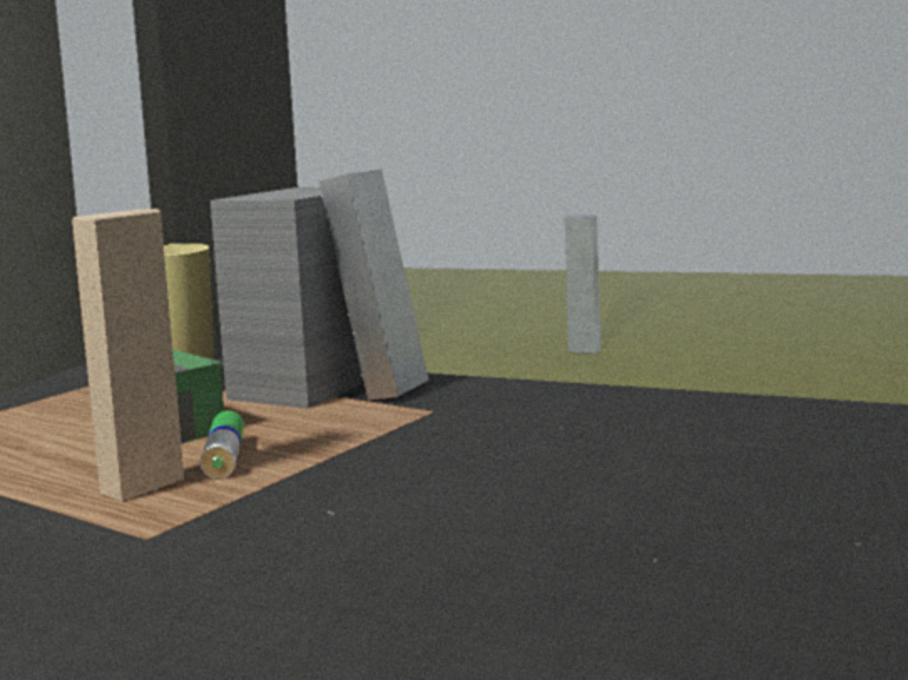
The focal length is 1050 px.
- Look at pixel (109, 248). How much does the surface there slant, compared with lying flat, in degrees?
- 90°
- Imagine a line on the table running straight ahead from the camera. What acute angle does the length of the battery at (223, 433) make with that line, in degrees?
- 6°
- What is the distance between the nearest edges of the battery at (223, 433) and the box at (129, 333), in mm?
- 9 mm
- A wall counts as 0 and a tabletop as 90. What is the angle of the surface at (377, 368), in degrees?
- 0°
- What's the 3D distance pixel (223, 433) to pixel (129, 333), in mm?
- 83 mm
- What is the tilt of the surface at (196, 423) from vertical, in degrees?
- 0°
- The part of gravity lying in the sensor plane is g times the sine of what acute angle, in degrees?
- 78°
